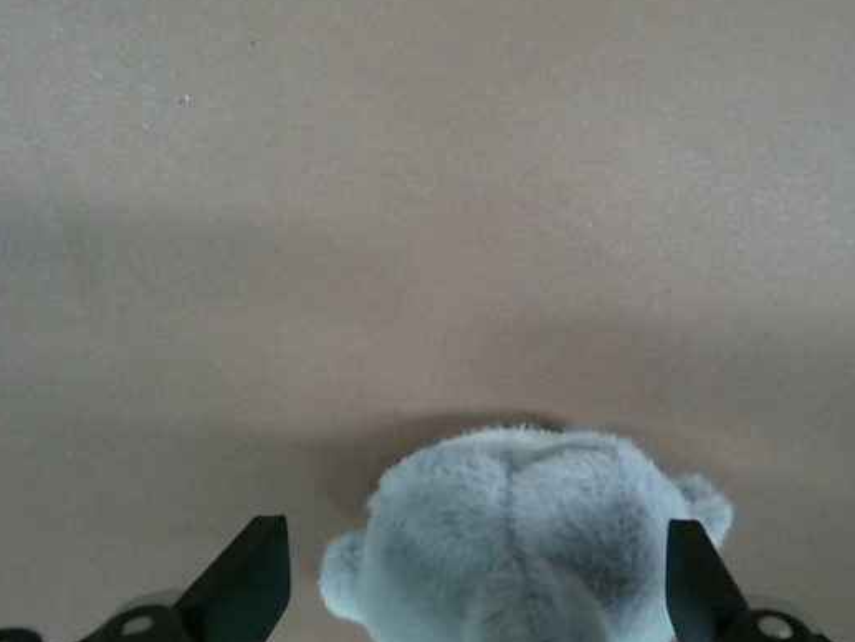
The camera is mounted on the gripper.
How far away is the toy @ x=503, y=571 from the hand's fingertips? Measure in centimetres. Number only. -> 2.5
